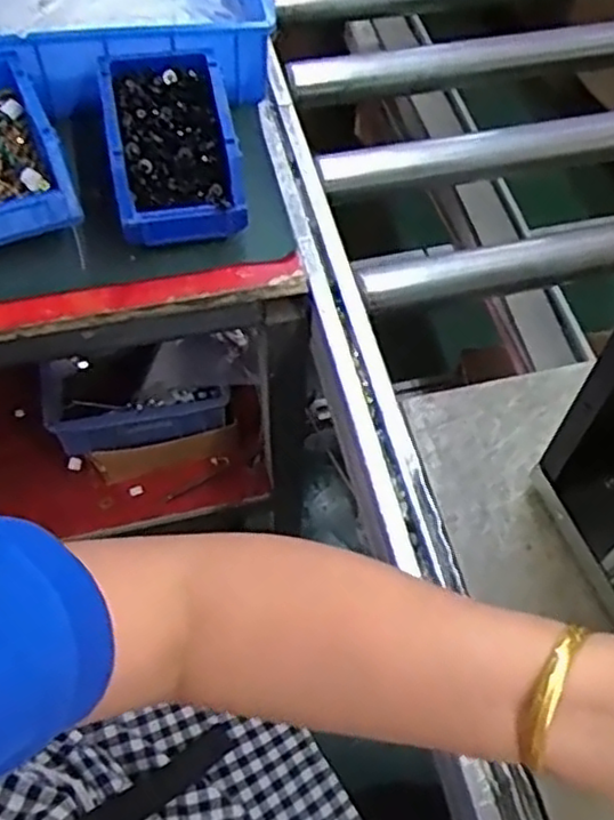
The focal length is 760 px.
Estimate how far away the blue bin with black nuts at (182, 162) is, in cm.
63.1
